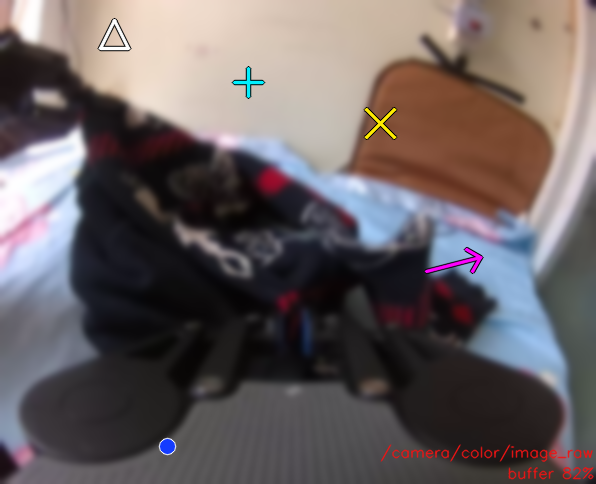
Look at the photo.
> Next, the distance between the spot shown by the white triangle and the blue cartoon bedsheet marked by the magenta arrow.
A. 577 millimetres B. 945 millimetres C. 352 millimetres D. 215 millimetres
B
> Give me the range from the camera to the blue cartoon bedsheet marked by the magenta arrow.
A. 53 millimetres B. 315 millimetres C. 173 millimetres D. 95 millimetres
B
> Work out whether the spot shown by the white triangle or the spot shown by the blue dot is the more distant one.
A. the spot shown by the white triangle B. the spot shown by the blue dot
A
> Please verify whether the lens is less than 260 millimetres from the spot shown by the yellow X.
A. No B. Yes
A
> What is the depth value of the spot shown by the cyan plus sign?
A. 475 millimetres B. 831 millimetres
A
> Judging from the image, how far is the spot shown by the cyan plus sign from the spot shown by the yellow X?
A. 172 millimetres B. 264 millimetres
B
